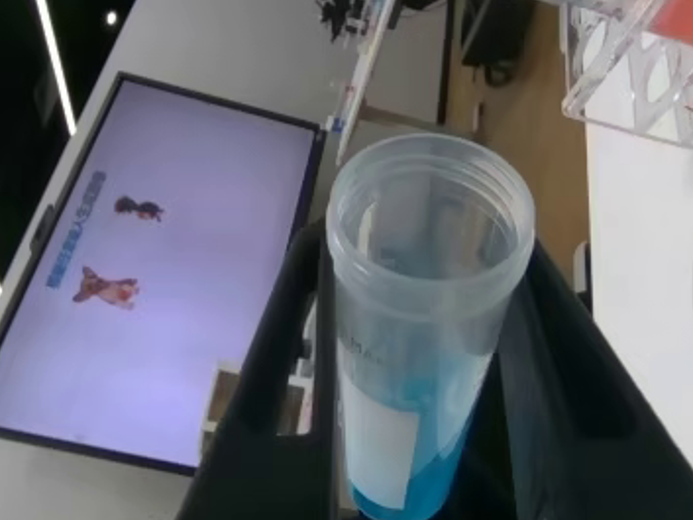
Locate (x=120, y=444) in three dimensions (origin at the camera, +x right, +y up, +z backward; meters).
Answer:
(-0.924, -0.757, -2.601)

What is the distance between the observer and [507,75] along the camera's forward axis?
306.9cm

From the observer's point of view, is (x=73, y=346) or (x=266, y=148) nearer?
(x=73, y=346)

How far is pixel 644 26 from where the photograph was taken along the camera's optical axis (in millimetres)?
269

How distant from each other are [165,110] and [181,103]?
0.333 ft

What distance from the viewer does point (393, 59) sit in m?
4.44

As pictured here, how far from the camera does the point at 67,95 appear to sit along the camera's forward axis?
4.58m

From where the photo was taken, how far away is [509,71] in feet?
10.01

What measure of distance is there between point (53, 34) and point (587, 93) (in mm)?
4878

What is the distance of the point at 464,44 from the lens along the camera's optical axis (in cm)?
302.9

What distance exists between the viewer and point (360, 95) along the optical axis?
2745 millimetres

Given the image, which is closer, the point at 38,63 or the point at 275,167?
the point at 275,167

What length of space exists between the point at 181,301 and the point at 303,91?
1.58 meters

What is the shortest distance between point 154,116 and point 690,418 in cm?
331.3

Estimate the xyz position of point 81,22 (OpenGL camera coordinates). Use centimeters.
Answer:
(-191.0, 171.4, -459.3)

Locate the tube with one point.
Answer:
(415, 338)

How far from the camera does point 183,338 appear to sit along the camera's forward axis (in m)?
2.85

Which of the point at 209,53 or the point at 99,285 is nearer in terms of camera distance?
the point at 99,285
